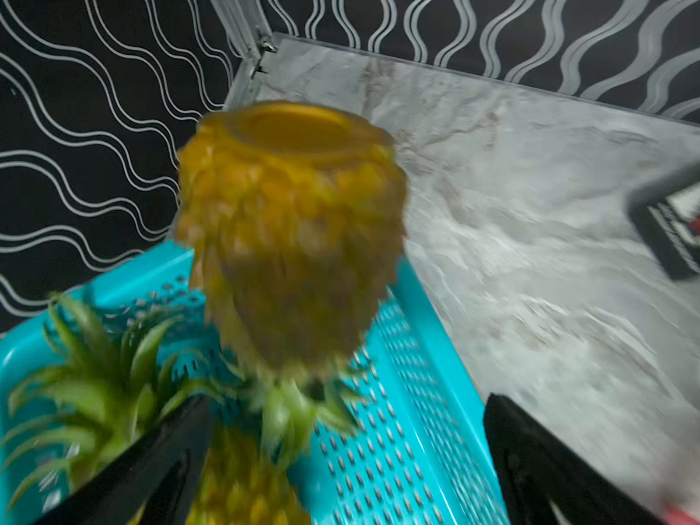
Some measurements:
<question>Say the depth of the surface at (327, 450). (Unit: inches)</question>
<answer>9.7in, roughly.</answer>
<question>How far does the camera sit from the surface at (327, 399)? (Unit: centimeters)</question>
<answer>The camera is 19.2cm from the surface at (327, 399).</answer>
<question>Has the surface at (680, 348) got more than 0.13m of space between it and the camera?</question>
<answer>Yes.</answer>
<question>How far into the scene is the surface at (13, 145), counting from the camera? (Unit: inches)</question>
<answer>It's about 7.5in away.</answer>
